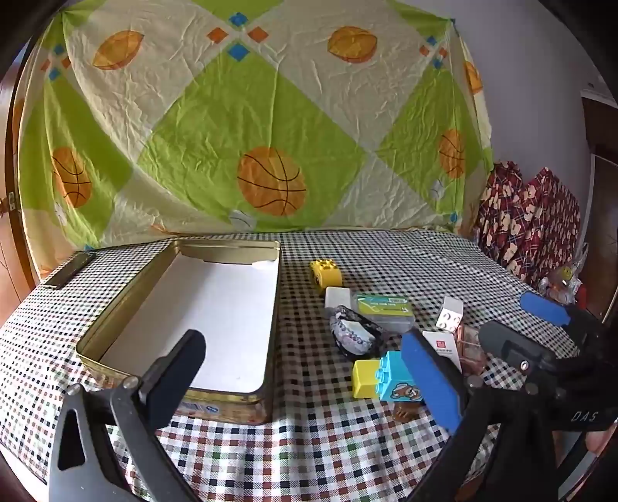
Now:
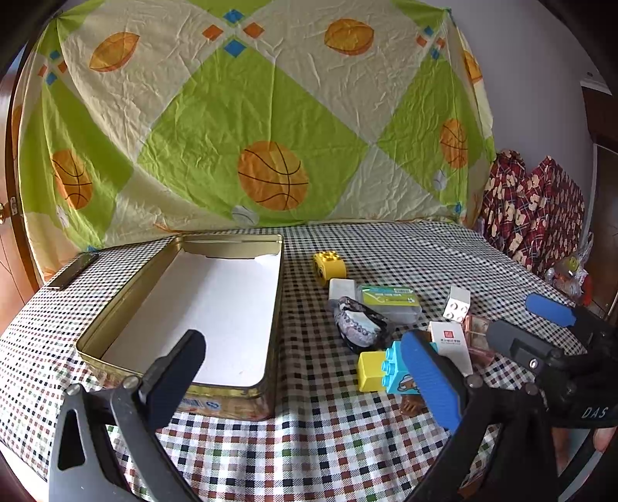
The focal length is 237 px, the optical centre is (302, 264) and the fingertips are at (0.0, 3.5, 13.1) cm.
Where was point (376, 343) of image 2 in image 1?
[370, 352]
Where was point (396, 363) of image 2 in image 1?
[389, 371]
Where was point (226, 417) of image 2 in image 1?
[225, 421]
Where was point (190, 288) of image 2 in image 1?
[188, 291]
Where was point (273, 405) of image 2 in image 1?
[270, 410]
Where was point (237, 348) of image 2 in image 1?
[235, 353]
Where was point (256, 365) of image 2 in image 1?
[254, 370]
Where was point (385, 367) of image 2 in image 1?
[379, 375]
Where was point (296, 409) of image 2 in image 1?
[293, 414]
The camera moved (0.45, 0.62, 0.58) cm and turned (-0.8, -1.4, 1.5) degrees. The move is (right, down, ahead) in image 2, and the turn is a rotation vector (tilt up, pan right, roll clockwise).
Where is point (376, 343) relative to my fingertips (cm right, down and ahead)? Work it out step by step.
In image 1: (370, 352)
Lens distortion: small
Corrected for the turn = (370, 352) rotated by (0.8, 1.4, -1.5) degrees = (378, 347)
Parallax in y = 347 - 343 = 4 px, too small to triangulate
Depth ≈ 22.0 cm
Right of the camera ≈ 7.5 cm
Down from the camera ≈ 8.0 cm
From the fingertips = (right, down, depth) - fingertips = (7.5, 8.0, 22.0) - (0.0, 3.5, 13.1) = (7.5, 4.5, 8.9) cm
Between the fingers? no
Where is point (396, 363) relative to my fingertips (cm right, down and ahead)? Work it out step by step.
In image 1: (389, 371)
Lens distortion: too large to triangulate
Depth ≈ 15.4 cm
Right of the camera ≈ 7.0 cm
Down from the camera ≈ 7.3 cm
From the fingertips = (right, down, depth) - fingertips = (7.0, 7.3, 15.4) - (0.0, 3.5, 13.1) = (7.0, 3.8, 2.3) cm
Between the fingers? no
